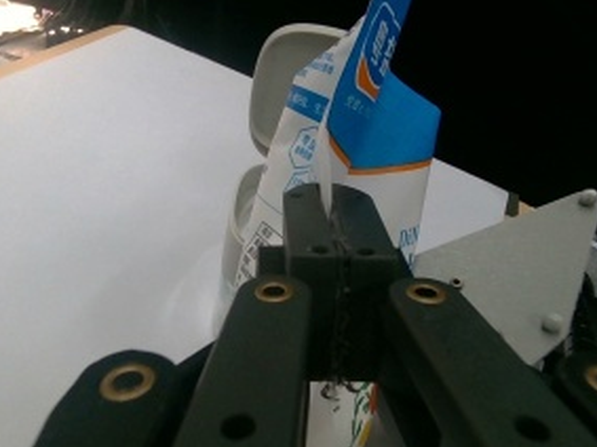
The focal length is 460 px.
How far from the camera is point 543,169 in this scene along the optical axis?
1383 mm

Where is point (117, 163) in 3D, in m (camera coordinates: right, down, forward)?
(-0.160, -0.053, 0.403)

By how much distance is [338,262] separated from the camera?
87 mm

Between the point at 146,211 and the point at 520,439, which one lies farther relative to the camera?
the point at 146,211

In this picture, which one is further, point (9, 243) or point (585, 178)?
point (585, 178)

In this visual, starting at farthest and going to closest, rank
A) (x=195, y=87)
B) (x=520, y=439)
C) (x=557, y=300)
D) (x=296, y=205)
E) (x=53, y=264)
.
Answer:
(x=195, y=87) → (x=53, y=264) → (x=557, y=300) → (x=296, y=205) → (x=520, y=439)

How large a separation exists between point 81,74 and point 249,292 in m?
0.51

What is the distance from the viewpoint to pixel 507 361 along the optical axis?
0.201 ft

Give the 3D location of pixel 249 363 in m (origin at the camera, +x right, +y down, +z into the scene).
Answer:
(-0.007, 0.019, 0.061)

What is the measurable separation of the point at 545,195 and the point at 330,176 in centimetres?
153.7

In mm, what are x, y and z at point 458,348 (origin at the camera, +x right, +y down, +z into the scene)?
(23, 18, 64)

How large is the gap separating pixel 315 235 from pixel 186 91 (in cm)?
46.4

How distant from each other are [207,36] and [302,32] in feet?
4.48

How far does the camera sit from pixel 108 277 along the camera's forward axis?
0.32 meters

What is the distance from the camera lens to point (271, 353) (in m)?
0.06

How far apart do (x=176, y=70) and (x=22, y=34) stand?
1652mm

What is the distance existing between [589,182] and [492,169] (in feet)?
0.91

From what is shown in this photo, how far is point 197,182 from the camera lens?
40.7 cm

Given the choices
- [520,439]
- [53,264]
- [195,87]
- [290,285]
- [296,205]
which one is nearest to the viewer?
[520,439]

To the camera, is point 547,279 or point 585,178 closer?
point 547,279

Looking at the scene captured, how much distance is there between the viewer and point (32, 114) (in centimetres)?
42.6

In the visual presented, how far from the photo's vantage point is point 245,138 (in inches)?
18.52

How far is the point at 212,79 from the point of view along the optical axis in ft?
1.78
